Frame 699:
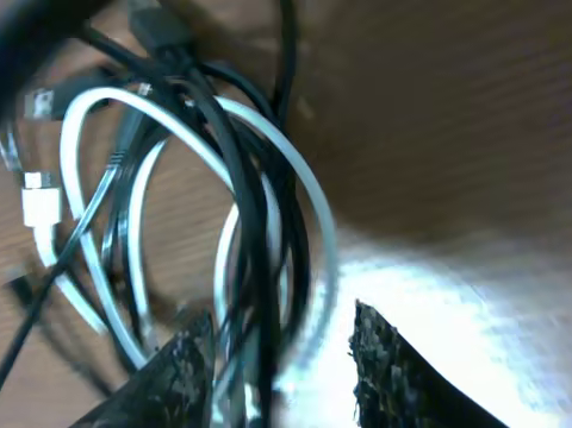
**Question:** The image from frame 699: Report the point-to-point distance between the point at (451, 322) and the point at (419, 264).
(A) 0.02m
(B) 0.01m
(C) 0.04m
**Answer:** (A) 0.02m

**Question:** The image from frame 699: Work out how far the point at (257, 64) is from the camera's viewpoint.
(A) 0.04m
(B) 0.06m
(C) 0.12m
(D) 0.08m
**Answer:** (C) 0.12m

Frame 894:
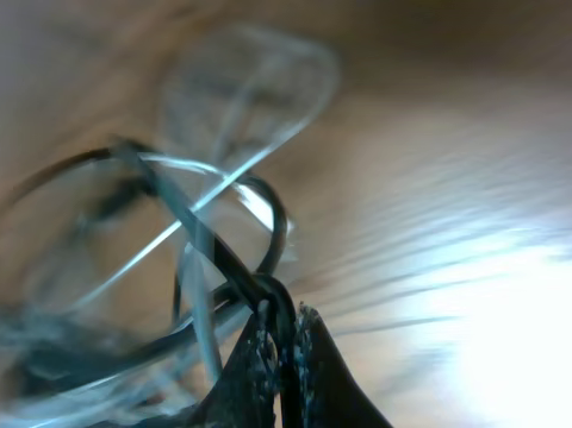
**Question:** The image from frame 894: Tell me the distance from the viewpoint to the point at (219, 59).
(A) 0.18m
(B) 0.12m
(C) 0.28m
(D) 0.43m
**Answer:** (A) 0.18m

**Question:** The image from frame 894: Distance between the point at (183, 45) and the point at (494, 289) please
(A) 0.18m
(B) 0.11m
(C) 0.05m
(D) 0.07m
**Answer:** (A) 0.18m

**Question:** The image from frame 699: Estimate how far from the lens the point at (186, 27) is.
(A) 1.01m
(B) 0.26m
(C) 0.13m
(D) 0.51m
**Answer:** (C) 0.13m

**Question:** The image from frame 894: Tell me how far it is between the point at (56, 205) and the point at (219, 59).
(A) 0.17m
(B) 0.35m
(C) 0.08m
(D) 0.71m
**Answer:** (A) 0.17m

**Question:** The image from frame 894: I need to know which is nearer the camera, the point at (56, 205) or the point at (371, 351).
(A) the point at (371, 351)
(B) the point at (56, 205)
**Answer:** (A) the point at (371, 351)

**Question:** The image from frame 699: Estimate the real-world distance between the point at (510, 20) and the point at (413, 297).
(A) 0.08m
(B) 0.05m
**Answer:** (A) 0.08m

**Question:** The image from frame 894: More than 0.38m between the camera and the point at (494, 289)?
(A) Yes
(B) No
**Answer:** (B) No

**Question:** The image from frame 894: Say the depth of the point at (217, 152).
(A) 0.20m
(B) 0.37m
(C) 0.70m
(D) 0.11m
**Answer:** (A) 0.20m

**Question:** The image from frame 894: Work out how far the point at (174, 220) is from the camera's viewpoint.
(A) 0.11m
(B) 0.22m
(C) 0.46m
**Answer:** (B) 0.22m

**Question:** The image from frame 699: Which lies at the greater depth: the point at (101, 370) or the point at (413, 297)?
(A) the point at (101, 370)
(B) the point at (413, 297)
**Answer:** (A) the point at (101, 370)

